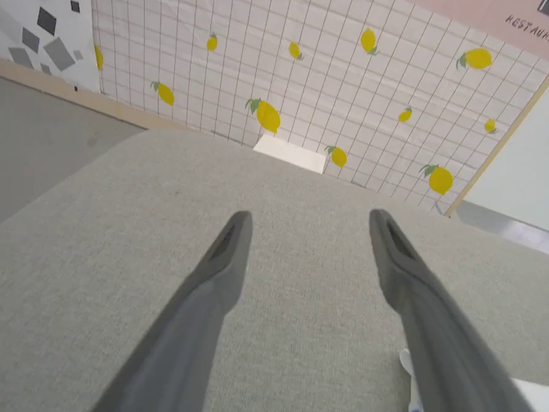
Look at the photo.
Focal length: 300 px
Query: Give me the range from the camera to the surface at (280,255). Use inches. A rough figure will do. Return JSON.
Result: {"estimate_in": 13}
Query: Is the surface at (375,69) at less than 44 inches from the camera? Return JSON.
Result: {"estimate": true}
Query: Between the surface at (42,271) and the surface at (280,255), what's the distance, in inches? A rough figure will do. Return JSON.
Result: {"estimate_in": 8}
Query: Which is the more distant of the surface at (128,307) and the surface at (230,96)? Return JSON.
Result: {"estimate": "surface at (230,96)"}
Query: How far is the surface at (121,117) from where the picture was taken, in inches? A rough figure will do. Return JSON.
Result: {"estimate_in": 44}
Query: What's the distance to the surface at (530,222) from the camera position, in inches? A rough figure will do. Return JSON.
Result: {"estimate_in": 44}
